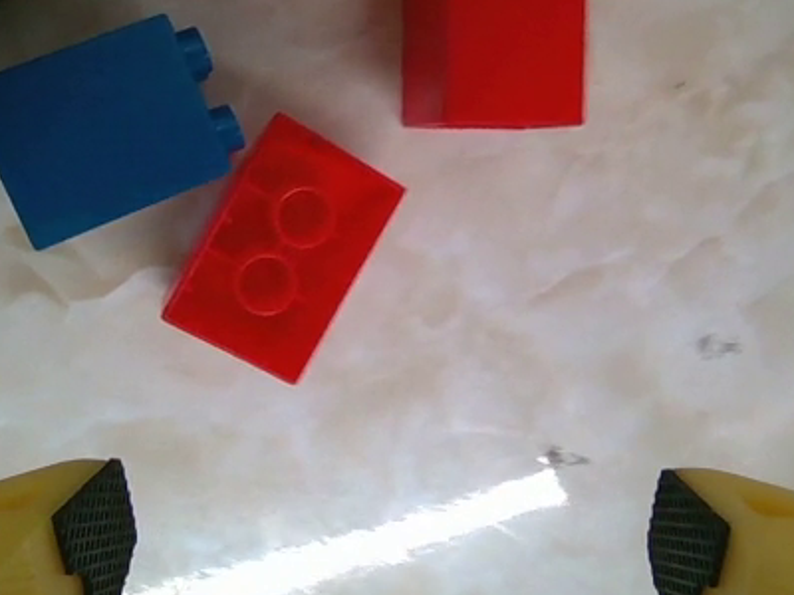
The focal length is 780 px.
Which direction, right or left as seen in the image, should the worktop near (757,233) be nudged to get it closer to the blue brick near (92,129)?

left

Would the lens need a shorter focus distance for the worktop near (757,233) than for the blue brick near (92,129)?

no

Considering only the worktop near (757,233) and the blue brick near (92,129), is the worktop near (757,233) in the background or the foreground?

the background

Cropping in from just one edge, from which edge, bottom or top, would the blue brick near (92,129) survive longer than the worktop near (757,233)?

bottom

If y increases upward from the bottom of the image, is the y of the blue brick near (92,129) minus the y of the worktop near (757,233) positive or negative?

positive

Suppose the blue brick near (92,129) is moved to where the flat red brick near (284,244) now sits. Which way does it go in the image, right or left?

right

